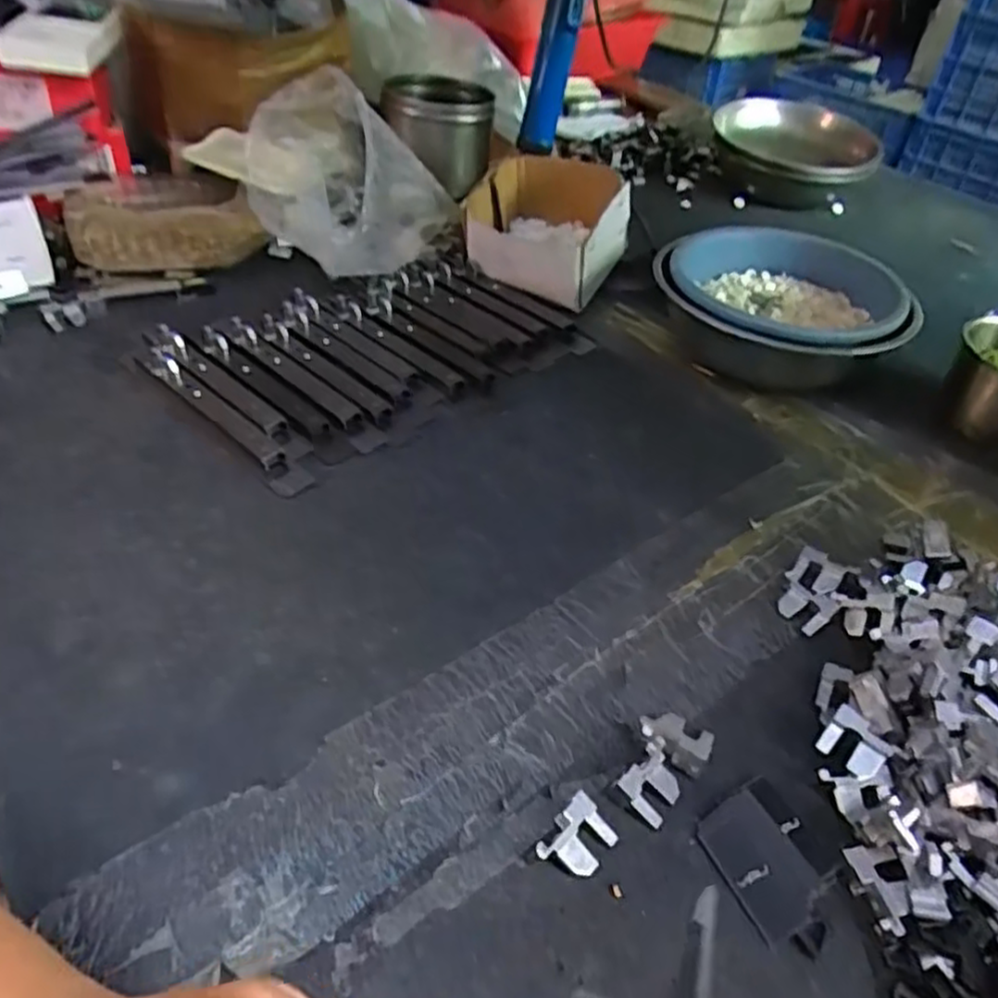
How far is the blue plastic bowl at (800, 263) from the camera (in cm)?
67.2
